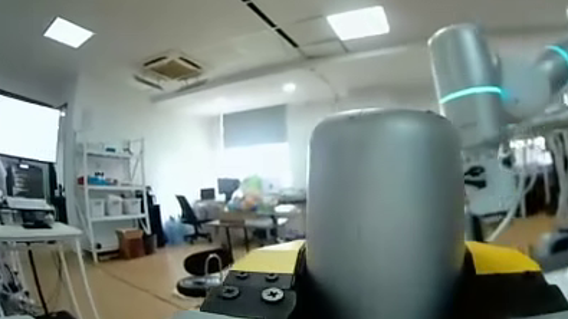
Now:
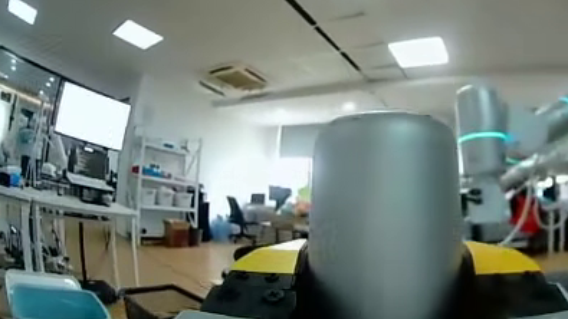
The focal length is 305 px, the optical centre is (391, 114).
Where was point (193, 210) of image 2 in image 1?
[144, 215]
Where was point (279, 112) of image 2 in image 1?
[219, 100]
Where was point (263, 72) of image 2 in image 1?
[198, 59]
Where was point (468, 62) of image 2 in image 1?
[409, 31]
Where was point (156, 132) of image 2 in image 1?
[96, 137]
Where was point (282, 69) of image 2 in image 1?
[217, 54]
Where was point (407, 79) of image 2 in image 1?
[348, 53]
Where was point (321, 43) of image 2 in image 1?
[256, 21]
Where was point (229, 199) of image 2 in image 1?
[178, 197]
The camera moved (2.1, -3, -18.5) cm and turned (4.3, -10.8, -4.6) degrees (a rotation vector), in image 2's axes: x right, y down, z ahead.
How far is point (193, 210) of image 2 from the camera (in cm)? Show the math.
Match in image 1: (144, 215)
Lens distortion: too large to triangulate
Estimated depth ~ 396.0 cm
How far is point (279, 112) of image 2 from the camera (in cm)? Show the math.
Match in image 1: (219, 100)
Lens distortion: too large to triangulate
Estimated depth ~ 538.6 cm
